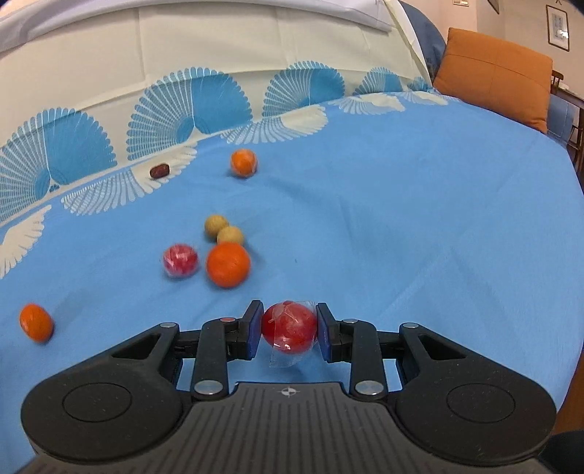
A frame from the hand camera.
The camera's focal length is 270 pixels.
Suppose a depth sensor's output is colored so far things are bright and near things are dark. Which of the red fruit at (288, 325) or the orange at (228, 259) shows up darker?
the red fruit

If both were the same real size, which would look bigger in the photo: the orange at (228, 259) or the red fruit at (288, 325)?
the red fruit

